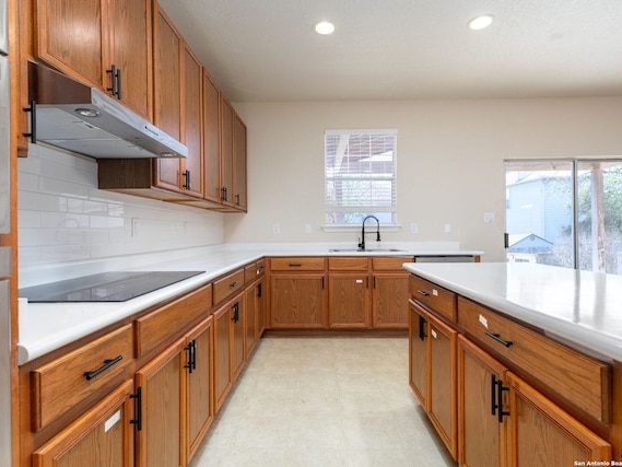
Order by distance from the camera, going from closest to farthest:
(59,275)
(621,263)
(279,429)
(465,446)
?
(465,446)
(59,275)
(279,429)
(621,263)

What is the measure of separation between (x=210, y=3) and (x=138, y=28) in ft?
2.65

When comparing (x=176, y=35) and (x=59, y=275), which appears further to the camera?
(x=176, y=35)

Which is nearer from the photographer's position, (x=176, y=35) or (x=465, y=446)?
(x=465, y=446)

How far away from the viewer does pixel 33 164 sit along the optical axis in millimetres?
1398

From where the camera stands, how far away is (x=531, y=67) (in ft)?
10.1

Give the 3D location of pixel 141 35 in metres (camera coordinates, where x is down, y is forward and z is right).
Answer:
(-1.00, 1.68, -0.85)

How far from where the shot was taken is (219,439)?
5.75 feet

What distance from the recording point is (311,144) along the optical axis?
3921 millimetres

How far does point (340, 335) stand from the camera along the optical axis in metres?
3.38

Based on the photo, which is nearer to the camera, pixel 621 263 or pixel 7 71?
pixel 7 71

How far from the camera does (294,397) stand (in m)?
2.16

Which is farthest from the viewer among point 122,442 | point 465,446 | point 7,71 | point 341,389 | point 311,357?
point 311,357

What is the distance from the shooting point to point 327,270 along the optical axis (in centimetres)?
330

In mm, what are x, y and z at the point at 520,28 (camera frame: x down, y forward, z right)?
(-1564, 2492, 1608)

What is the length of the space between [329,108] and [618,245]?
377 cm

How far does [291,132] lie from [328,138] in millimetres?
445

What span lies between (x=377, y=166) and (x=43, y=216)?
323cm

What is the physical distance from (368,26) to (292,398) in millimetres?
2698

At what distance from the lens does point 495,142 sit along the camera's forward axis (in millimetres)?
3859

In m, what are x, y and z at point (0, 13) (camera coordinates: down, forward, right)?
(-0.42, 0.65, -0.59)

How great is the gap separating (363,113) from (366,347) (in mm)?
2616

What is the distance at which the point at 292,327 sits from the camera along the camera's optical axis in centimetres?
331
